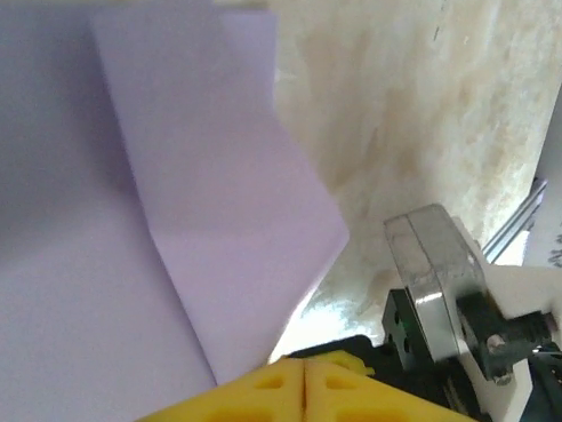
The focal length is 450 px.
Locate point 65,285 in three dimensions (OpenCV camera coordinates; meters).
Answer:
(-0.055, 0.019, 0.116)

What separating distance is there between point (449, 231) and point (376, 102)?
0.246 ft

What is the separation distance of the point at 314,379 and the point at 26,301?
0.242 feet

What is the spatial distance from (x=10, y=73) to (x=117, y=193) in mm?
37

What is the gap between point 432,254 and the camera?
0.144 metres

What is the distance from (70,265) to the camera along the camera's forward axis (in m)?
0.115

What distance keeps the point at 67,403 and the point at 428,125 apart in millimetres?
212

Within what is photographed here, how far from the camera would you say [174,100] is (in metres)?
0.120

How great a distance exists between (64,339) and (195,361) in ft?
0.181

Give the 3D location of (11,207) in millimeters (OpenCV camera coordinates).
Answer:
(-59, -1, 100)

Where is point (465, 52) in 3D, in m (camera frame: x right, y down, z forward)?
(0.105, -0.090, 0.251)

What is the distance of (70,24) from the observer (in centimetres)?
9.6

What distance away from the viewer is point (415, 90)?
0.728ft

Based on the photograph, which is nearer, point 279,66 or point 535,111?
point 279,66

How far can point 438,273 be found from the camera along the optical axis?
0.137 meters

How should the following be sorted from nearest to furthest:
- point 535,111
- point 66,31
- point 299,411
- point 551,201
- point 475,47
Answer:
point 299,411 → point 66,31 → point 475,47 → point 535,111 → point 551,201

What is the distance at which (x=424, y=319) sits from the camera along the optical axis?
14.2 cm

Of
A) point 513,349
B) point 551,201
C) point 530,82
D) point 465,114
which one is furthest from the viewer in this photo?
point 551,201

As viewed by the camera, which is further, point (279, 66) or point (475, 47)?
point (475, 47)

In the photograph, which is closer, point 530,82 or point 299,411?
point 299,411

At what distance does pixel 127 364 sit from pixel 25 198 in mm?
64

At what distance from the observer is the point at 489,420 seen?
16.5 centimetres

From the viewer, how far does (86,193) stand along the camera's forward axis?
112 millimetres
